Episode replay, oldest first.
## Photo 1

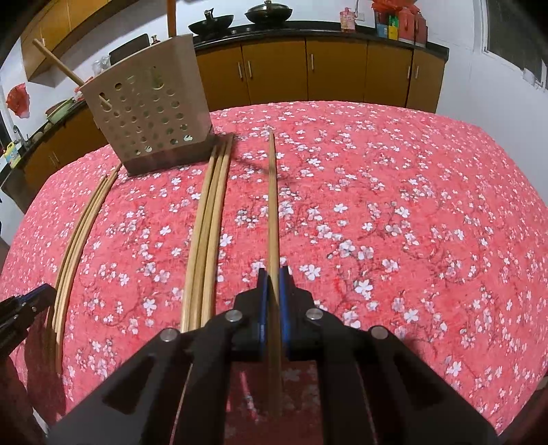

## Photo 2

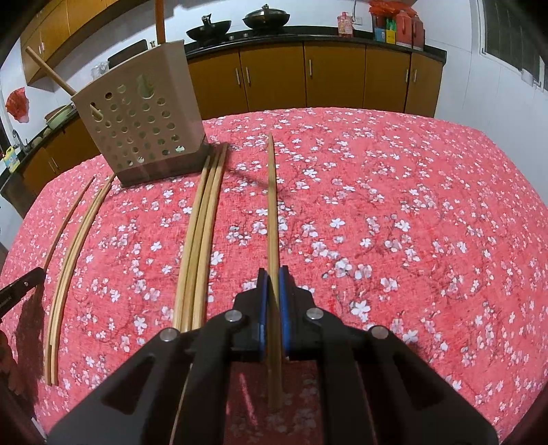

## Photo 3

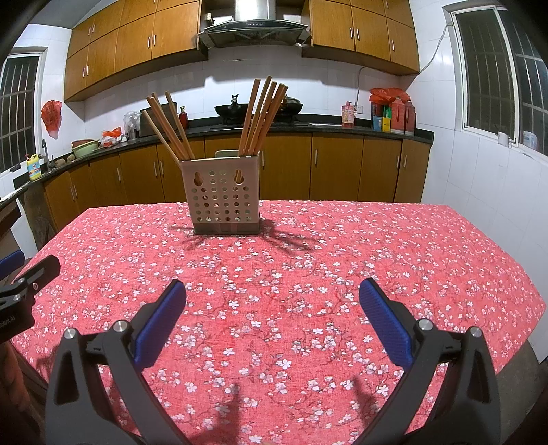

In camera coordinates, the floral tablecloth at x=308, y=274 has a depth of 28.9 cm.
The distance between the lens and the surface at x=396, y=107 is 146.1 cm.
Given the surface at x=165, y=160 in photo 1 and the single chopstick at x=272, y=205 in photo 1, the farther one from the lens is the surface at x=165, y=160 in photo 1.
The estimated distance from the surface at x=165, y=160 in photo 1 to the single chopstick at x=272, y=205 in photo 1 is 15.0 cm.
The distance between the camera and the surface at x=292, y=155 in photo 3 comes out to 144.0 cm.
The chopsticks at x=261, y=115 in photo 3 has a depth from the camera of 26.2 cm.
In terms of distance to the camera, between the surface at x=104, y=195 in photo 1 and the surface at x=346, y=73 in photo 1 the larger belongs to the surface at x=346, y=73 in photo 1.
